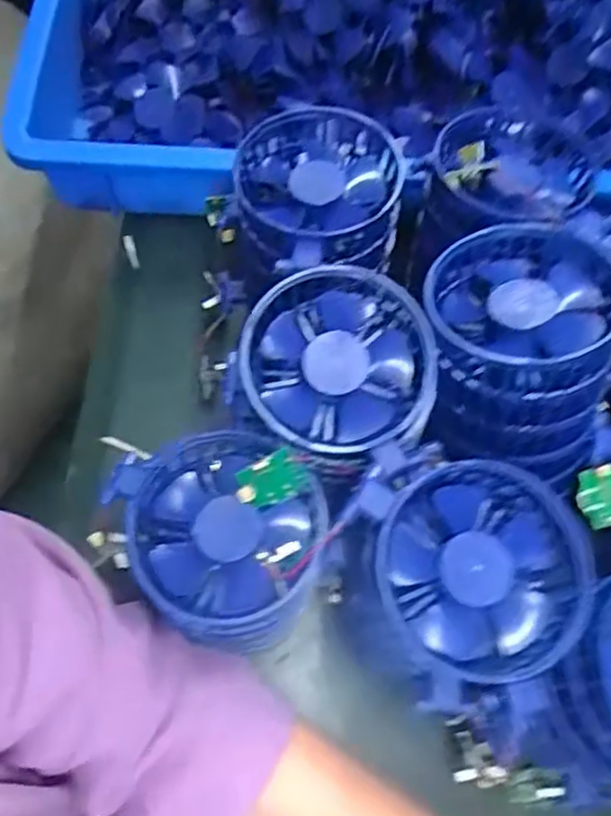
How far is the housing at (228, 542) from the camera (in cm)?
33.8
